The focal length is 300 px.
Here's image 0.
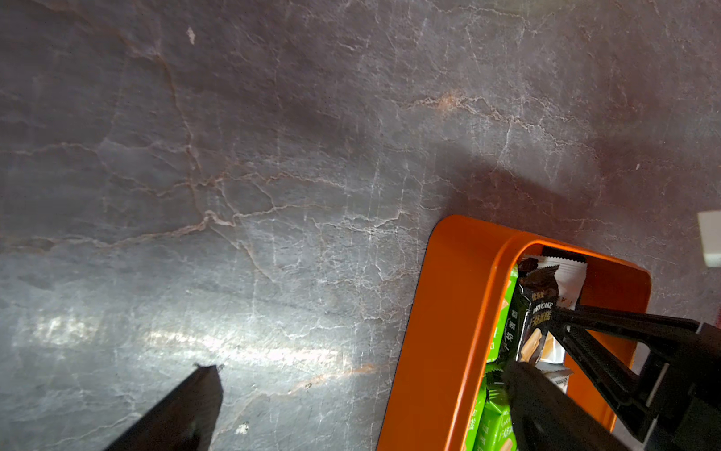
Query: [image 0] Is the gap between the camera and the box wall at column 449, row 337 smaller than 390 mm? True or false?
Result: true
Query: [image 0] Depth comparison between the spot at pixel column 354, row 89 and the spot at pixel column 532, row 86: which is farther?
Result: spot at pixel column 532, row 86
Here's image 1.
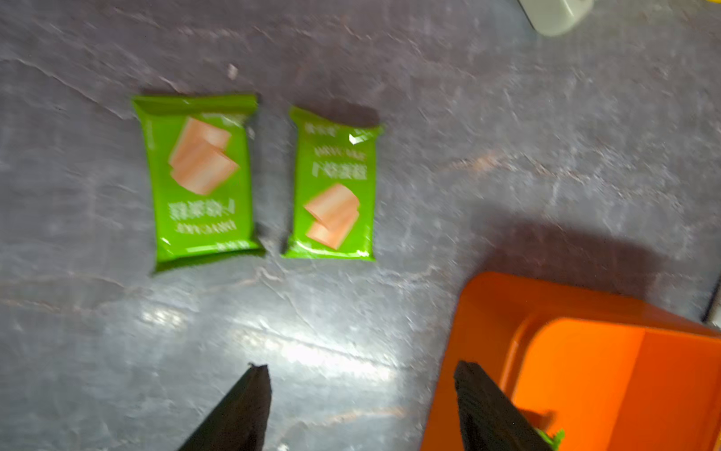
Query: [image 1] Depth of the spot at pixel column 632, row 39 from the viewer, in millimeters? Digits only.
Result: 203
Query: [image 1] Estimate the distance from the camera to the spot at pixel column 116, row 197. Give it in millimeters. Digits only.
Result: 150
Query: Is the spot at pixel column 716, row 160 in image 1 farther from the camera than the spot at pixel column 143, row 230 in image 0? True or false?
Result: true
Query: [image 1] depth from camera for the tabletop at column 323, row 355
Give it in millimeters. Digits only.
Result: 193
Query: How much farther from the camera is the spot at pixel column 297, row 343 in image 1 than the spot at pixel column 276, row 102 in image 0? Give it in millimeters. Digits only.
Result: 44
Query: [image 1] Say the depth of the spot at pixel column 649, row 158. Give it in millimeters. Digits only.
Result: 227
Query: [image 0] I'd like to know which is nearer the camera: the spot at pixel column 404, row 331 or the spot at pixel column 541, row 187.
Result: spot at pixel column 404, row 331
